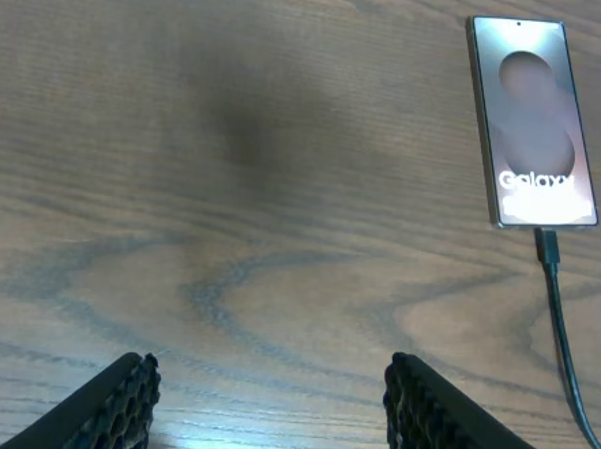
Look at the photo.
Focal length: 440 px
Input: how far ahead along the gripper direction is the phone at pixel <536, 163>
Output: roughly 0.223 m
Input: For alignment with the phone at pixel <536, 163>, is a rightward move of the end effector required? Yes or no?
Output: yes
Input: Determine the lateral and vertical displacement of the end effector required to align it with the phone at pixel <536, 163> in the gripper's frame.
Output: right: 0.184 m, down: 0.025 m
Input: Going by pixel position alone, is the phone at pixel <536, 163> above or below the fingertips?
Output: above
